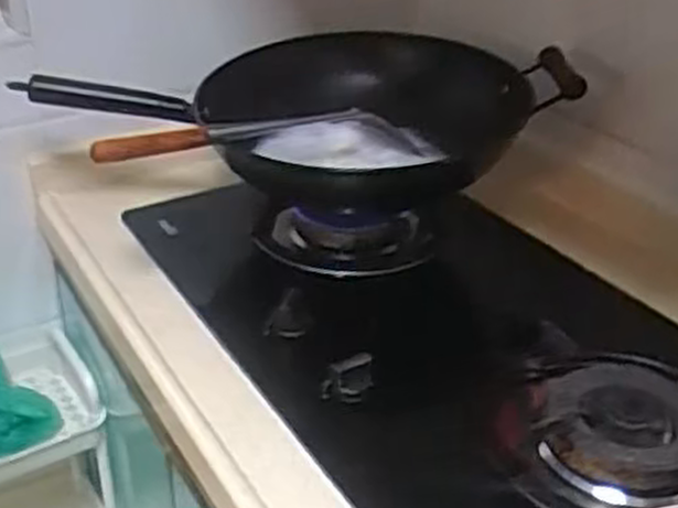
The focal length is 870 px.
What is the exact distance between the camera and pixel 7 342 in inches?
48.42

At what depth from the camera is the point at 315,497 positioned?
0.69m

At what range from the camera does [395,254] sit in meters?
1.05

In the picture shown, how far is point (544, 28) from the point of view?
128.1 centimetres

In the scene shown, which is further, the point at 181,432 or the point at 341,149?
the point at 341,149

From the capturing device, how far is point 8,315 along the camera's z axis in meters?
1.22

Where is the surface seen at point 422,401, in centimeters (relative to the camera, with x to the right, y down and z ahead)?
(9.5, 17.0, 101.9)

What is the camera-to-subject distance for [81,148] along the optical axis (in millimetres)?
1134

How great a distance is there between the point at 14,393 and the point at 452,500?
570 mm

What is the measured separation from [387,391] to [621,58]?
0.49 meters

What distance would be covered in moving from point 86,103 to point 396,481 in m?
0.57

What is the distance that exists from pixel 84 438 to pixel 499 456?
0.61 meters

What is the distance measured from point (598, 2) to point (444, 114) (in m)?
0.23

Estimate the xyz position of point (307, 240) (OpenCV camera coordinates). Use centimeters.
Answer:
(-3.9, -1.5, 103.6)

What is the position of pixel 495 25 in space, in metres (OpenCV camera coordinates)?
(0.233, -0.343, 1.349)

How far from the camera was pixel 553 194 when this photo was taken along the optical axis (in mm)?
1149

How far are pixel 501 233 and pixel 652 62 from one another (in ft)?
0.85

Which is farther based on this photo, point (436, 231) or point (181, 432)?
point (436, 231)

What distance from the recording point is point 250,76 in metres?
1.13

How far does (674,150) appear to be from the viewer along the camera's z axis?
41.30 inches

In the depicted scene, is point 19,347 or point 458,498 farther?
point 19,347

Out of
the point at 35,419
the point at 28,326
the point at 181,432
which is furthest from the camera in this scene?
the point at 28,326

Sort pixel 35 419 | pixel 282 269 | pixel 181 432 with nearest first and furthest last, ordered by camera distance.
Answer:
pixel 181 432
pixel 282 269
pixel 35 419
